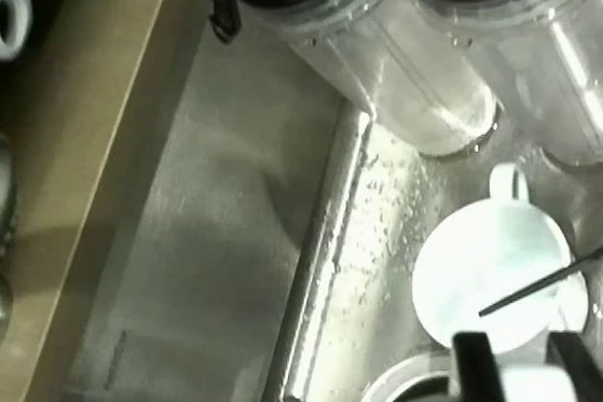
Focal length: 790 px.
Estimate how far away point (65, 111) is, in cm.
43.0
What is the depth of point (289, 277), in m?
0.539
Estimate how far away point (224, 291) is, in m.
0.482
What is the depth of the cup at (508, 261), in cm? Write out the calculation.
Real size ≈ 8.7 cm
Opposite edges: (413, 302), (565, 237)
Size in pixels = sqrt((565 - 413)^2 + (302 - 237)^2) = 165 px
Distance = focal length * real size / size in pixels = 790 * 8.7 / 165 = 41.7 cm
